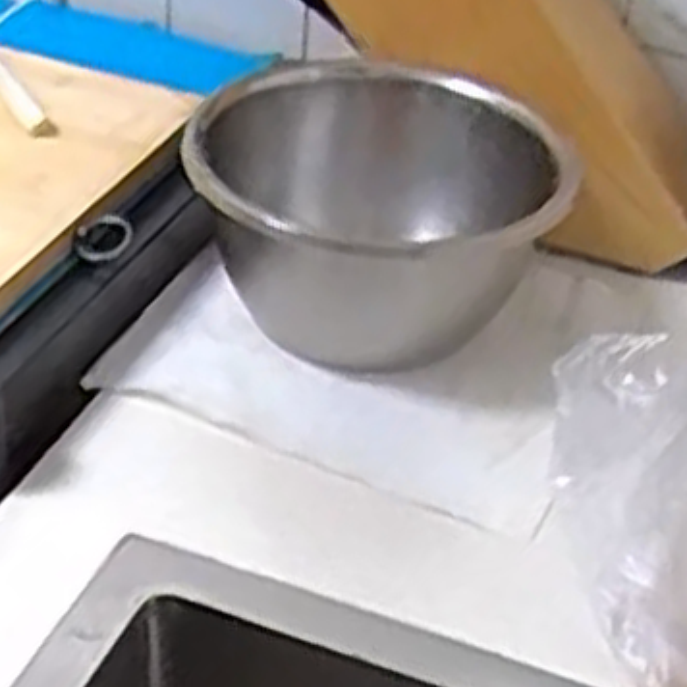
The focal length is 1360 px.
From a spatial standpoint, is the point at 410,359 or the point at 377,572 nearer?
the point at 377,572

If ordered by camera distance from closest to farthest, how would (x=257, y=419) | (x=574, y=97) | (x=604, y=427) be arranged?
(x=604, y=427) → (x=257, y=419) → (x=574, y=97)

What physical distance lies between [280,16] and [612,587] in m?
0.481

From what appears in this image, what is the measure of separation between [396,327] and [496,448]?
0.076 metres

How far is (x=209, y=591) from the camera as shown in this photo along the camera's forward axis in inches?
21.89

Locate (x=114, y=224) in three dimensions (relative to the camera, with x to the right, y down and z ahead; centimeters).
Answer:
(-11.4, -5.8, 67.8)

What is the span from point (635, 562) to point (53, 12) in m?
0.604

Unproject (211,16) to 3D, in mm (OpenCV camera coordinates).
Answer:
(-86, -210, 893)

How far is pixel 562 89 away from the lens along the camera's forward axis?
731 millimetres

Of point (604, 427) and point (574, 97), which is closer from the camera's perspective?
point (604, 427)

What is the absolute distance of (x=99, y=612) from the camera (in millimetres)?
545

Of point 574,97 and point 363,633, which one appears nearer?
point 363,633

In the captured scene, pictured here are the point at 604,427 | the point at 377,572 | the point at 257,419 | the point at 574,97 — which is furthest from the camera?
the point at 574,97

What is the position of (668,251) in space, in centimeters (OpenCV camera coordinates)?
(18.2, -5.1, 77.4)

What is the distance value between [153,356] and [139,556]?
0.133m

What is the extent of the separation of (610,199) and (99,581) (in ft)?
1.217

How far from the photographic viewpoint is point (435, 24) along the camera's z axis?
0.770 m

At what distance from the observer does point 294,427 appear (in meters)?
0.651

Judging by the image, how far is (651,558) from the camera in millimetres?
498

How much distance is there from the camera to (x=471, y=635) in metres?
0.560

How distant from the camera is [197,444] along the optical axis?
2.079 feet

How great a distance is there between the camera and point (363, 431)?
0.648 m

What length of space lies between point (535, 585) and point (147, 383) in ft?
0.712
